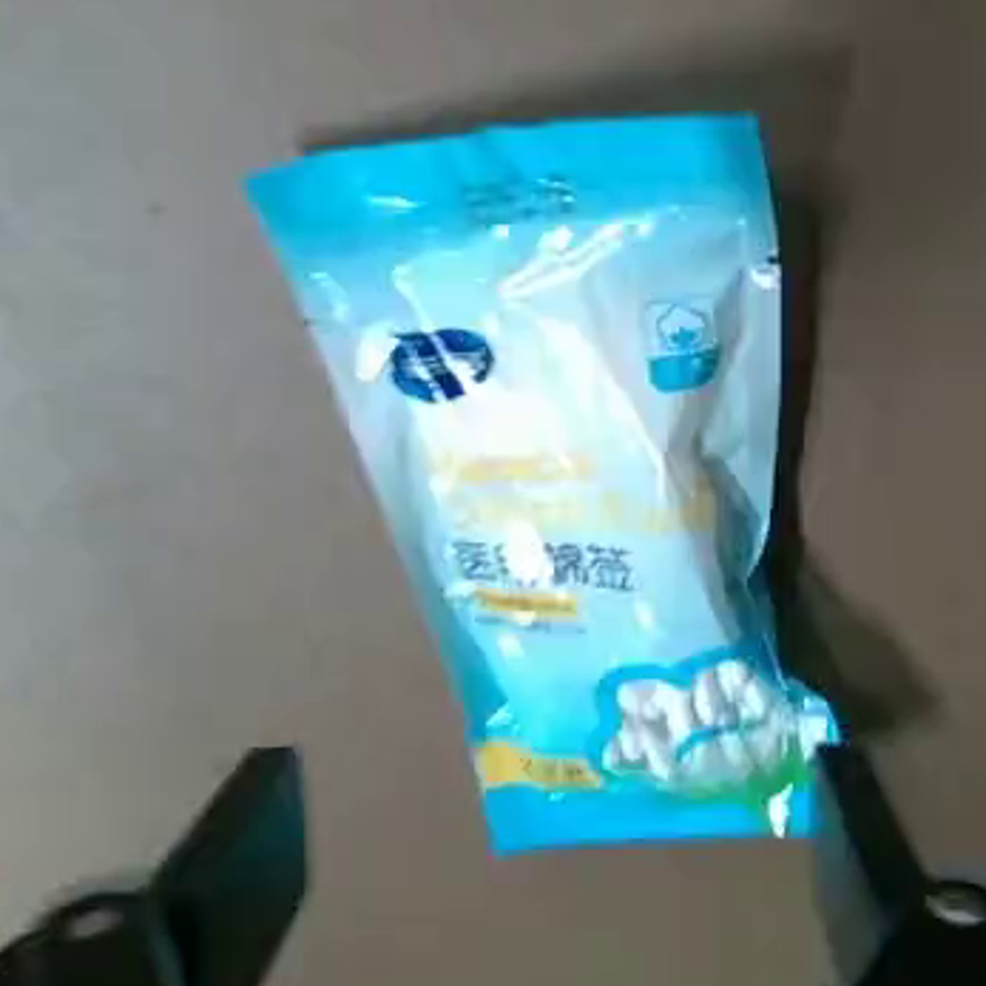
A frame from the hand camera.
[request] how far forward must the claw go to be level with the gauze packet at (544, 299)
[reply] 61 mm
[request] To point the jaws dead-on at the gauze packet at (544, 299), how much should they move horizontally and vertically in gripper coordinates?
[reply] left: 7 mm, then up: 65 mm
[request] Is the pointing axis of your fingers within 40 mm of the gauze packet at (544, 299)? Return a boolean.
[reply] false
